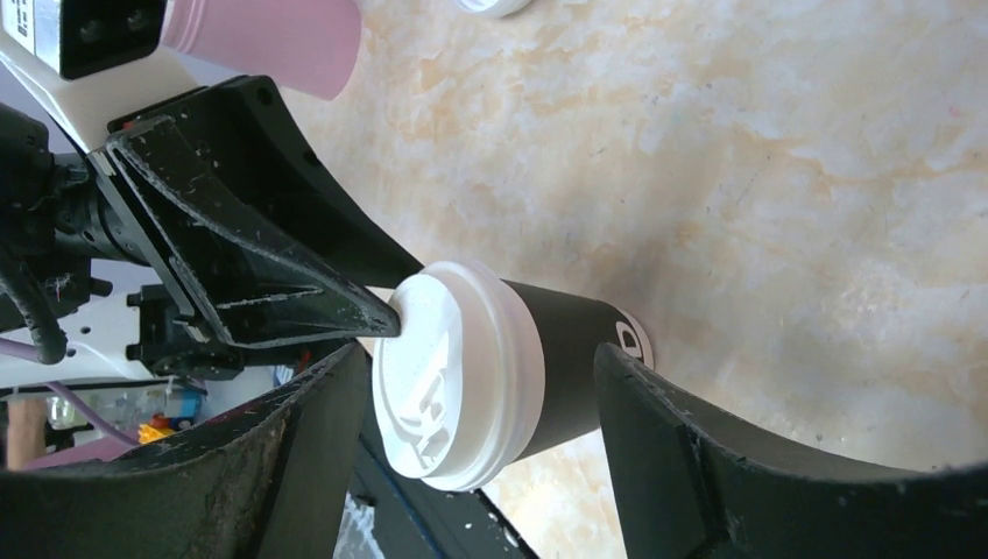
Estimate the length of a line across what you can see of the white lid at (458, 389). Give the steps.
Physical size: about 8.5 cm
Edges: (458, 263), (458, 489)
Size in pixels = 489 - 263 = 226 px
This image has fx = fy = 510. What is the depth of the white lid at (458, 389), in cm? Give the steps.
Distance from the camera = focal length * physical size / size in pixels = 510 * 8.5 / 226 = 19.2 cm
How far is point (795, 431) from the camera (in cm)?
20.9
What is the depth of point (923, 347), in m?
0.181
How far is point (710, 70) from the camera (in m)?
0.244
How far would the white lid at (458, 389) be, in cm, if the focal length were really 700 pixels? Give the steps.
Distance from the camera = focal length * physical size / size in pixels = 700 * 8.5 / 226 = 26.3 cm
